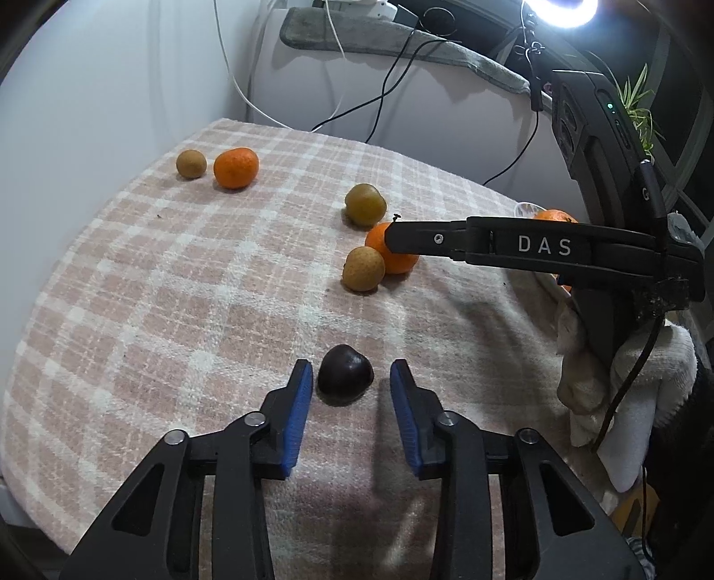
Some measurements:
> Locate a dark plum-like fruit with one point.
(345, 374)
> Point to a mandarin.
(235, 167)
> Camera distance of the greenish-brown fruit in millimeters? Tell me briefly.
Looks like 193 mm.
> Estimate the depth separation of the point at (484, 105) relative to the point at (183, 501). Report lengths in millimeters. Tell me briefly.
The point at (484, 105) is 309 mm farther back.
